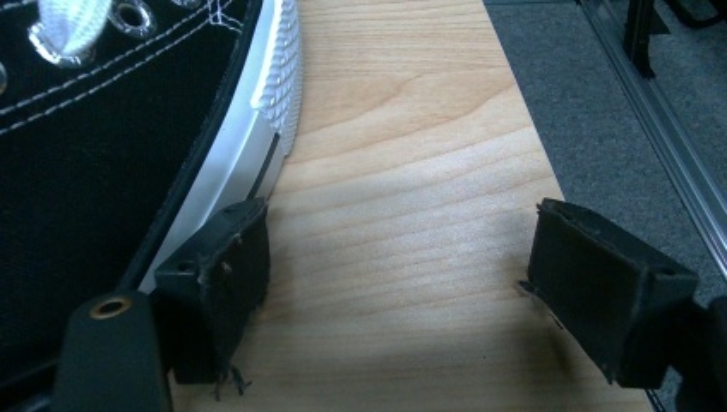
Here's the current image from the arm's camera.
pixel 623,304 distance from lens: 6 cm
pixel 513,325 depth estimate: 10 cm
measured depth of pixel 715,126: 84 cm
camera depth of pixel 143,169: 8 cm
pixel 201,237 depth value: 7 cm
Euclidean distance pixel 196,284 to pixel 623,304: 7 cm
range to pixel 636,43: 92 cm
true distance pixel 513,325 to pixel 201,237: 8 cm
